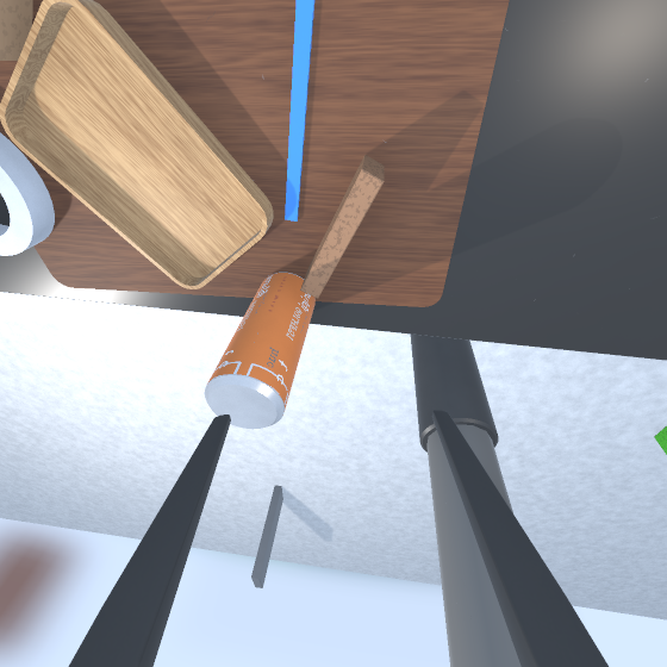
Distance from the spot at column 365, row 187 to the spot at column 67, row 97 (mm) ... 216 mm
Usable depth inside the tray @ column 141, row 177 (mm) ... 15 mm
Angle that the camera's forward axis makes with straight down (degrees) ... 40 deg
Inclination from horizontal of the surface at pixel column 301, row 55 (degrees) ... 0 deg
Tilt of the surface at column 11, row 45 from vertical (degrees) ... 0 deg
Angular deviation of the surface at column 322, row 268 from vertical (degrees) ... 90 deg
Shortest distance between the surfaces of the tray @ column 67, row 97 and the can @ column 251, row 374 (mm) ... 31 mm
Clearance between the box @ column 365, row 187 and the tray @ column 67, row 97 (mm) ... 43 mm
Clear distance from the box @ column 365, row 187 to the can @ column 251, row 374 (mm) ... 11 mm
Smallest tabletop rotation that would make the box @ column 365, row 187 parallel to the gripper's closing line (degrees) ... 63 deg
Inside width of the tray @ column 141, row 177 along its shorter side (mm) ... 107 mm
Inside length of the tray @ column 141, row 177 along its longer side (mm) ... 165 mm
